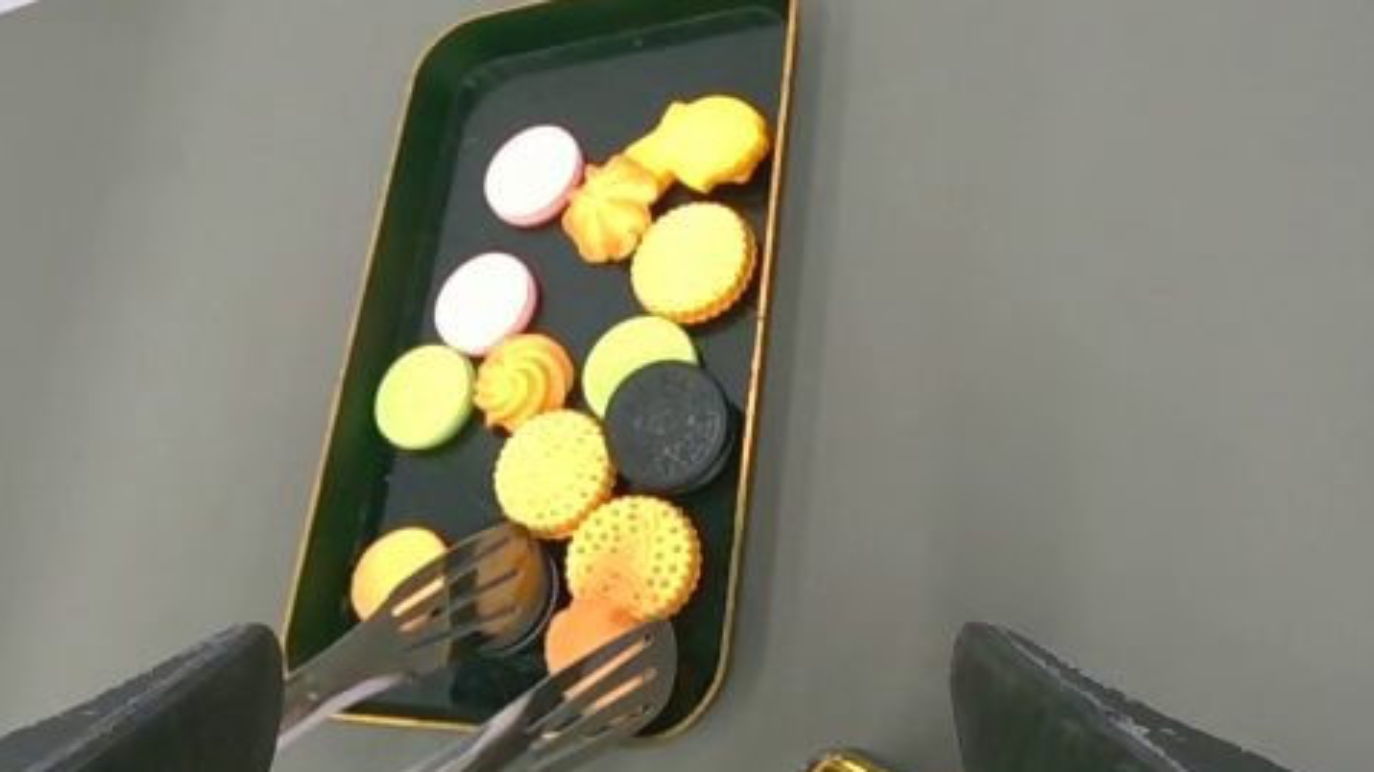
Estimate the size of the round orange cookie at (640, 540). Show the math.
Actual size ≈ 3.9 cm
Edge pixels: (619, 605), (655, 498)
Apparent size = √((655 − 619)² + (605 − 498)²) = 113 px
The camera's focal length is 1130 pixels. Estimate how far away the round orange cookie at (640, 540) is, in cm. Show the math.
Distance = focal length × actual size / apparent size = 1130 × 3.9 / 113 = 39.0 cm
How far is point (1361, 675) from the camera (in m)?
0.297
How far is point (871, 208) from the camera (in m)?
0.410
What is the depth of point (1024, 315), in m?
0.371
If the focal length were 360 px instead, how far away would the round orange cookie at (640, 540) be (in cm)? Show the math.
Distance = focal length × actual size / apparent size = 360 × 3.9 / 113 = 12.4 cm
